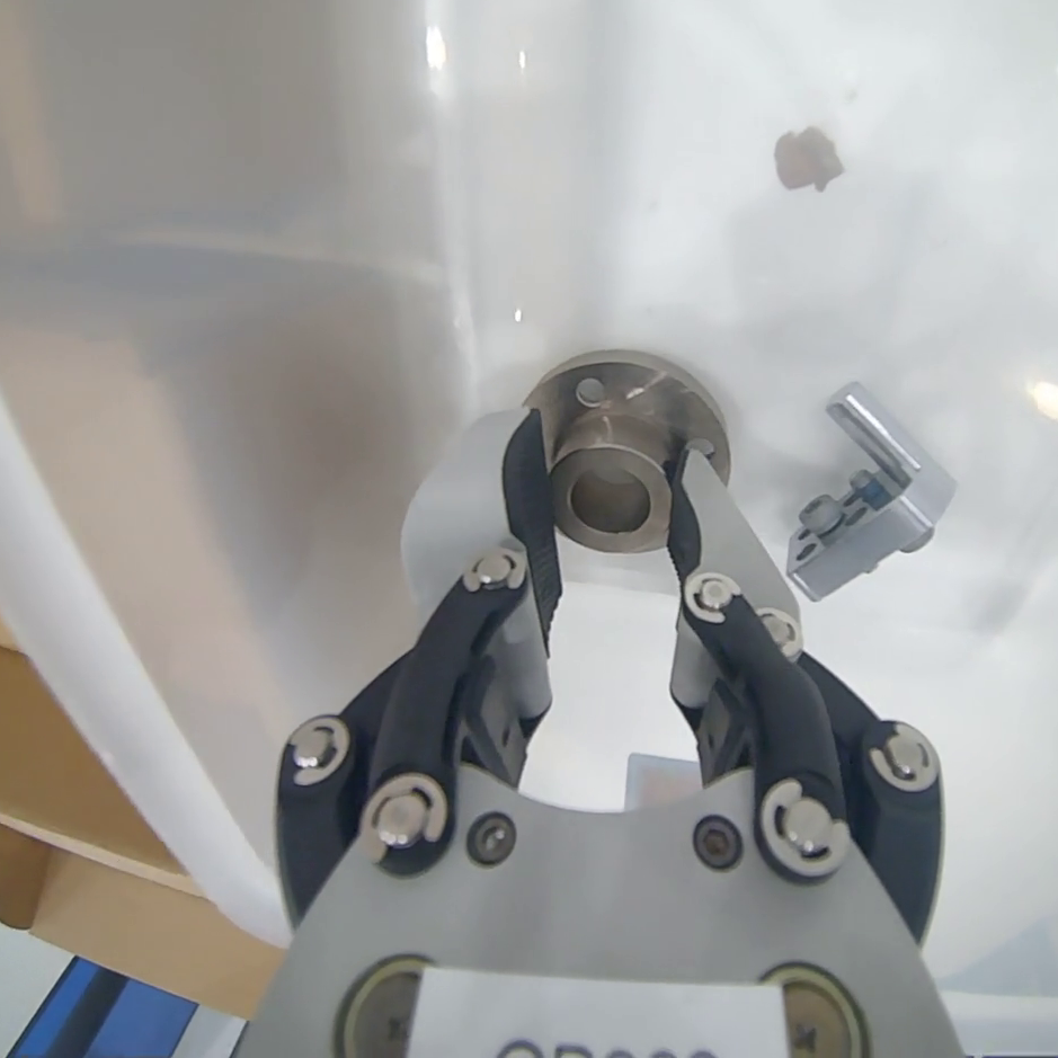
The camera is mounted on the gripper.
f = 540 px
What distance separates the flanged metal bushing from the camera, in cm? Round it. 13 centimetres
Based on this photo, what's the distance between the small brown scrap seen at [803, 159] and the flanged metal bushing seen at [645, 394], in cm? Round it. 6 centimetres
